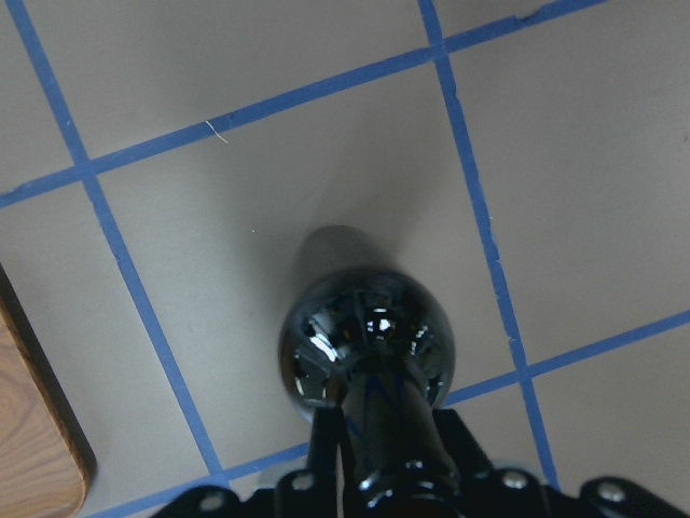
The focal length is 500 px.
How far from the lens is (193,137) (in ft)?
1.053

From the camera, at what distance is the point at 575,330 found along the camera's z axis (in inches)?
14.51

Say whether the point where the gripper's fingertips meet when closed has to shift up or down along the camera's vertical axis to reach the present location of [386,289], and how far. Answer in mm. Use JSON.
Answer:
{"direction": "up", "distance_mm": 45}

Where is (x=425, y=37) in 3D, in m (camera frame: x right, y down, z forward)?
(0.048, -0.141, 0.318)

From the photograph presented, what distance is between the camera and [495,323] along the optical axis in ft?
1.190

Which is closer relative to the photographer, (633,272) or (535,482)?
(535,482)

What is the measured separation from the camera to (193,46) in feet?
1.016

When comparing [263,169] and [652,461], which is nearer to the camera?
[263,169]

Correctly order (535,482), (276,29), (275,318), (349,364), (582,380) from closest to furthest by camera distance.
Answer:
(535,482)
(349,364)
(276,29)
(275,318)
(582,380)

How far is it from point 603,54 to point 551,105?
4.6cm

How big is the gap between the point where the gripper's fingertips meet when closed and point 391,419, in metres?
0.029

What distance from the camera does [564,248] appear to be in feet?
1.163

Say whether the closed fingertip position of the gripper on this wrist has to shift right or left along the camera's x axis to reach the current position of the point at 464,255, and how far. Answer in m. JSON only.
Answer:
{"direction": "right", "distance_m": 0.068}

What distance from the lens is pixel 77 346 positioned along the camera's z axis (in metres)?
0.344

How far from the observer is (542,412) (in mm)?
380

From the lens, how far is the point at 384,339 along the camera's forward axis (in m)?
0.191

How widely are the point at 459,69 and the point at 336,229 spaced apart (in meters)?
0.131

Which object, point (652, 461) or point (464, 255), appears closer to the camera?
point (464, 255)

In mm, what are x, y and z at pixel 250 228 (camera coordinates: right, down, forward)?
(-67, -20, 336)

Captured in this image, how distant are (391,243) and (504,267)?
8.3 cm

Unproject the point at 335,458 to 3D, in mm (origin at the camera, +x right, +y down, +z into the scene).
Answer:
(-4, 51, 128)

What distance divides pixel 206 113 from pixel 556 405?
32.8cm

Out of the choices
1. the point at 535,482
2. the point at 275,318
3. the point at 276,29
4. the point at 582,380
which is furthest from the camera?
the point at 582,380

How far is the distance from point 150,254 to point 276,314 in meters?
0.094

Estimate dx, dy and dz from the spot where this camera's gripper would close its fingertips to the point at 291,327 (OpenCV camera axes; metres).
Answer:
(-0.036, -0.029, 0.050)

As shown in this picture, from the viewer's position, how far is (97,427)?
35.7cm

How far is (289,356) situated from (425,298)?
0.063 m
